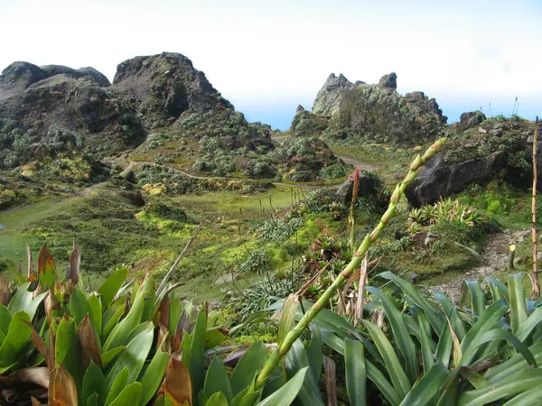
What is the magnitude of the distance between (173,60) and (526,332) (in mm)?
40713

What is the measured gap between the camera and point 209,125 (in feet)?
103

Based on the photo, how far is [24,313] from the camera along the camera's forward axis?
1613 millimetres

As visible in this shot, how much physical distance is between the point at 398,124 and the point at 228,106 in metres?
14.7

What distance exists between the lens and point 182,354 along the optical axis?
155 cm

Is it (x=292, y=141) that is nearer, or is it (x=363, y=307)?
(x=363, y=307)

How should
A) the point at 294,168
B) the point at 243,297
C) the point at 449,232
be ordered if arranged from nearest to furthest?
1. the point at 243,297
2. the point at 449,232
3. the point at 294,168

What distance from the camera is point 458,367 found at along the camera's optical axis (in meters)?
1.66

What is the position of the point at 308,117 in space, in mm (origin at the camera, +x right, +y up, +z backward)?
(3926, 8940, -42844)

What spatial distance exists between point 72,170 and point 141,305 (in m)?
19.8

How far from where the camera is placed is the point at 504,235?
27.4 feet

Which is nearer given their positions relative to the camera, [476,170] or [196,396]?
[196,396]

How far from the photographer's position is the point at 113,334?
176 centimetres

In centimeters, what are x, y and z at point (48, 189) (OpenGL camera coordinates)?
(-883, 52, -1622)

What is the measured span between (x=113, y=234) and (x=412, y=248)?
27.5 feet

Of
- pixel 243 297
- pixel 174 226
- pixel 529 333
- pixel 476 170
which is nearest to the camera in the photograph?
pixel 529 333

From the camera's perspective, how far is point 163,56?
130 ft

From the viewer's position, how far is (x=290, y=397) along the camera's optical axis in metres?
1.36

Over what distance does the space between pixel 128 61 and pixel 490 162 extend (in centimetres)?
4011

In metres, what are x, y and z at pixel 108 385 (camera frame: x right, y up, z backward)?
(-0.60, -0.67, -1.50)

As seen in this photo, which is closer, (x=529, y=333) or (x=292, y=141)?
(x=529, y=333)

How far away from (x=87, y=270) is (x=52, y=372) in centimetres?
793

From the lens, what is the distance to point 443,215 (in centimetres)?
877
